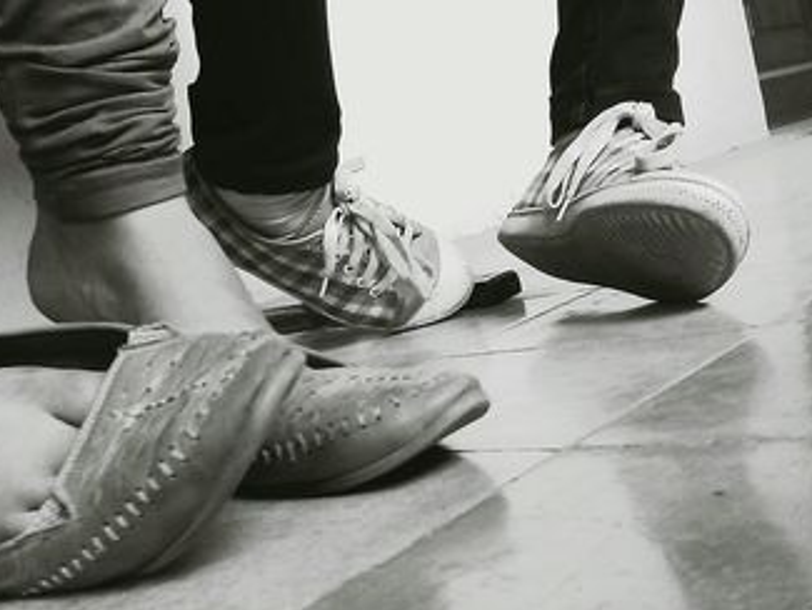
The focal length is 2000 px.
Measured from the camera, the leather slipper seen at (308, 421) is 93.9 centimeters away.
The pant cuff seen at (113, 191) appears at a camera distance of 100.7 centimeters.
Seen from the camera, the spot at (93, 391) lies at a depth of 87.6 centimeters.
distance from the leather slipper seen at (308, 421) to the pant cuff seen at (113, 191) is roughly 16.6 centimeters
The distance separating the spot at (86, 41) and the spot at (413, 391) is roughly 24.0 centimeters.
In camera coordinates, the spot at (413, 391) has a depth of 93.9 centimeters.
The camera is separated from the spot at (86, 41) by 98.7 centimeters.
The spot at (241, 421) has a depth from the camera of 83.9 centimeters.
